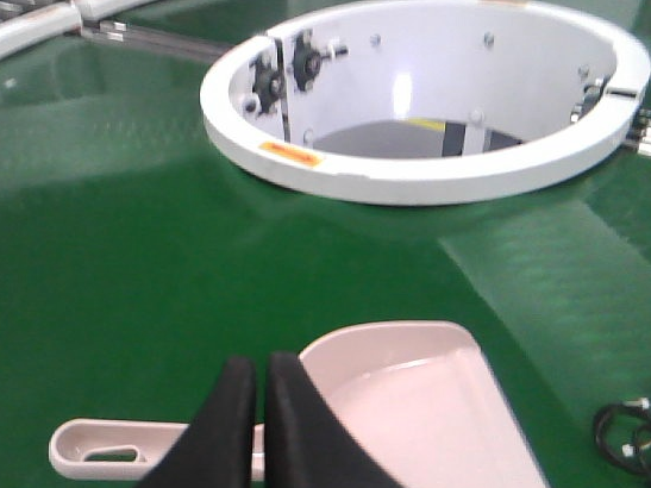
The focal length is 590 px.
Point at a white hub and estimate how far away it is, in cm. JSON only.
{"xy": [394, 180], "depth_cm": 59.5}
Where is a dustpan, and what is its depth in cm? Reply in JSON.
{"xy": [418, 418], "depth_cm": 41.1}
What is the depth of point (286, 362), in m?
0.118
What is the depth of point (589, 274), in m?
0.513
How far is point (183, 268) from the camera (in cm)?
57.3
